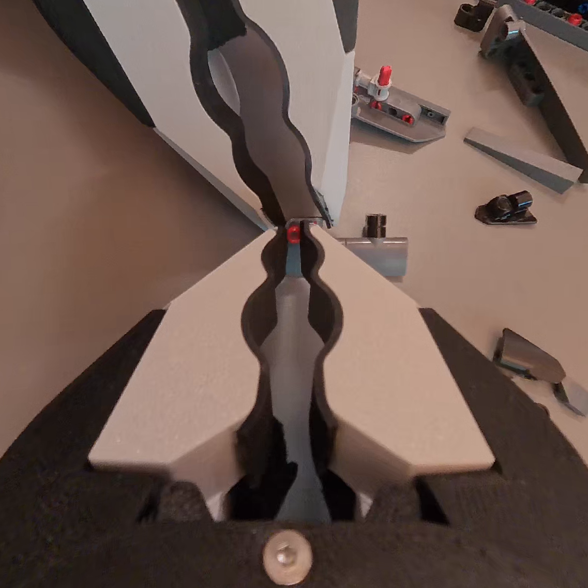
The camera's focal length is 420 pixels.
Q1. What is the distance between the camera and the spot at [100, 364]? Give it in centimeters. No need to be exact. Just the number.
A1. 8

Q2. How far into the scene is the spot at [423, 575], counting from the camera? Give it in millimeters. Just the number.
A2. 50

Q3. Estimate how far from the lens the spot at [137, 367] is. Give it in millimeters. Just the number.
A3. 80

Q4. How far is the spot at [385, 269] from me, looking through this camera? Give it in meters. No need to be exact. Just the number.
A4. 0.17

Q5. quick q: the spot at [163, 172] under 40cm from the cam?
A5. yes

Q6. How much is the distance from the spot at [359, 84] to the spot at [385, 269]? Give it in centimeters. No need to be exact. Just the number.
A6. 9

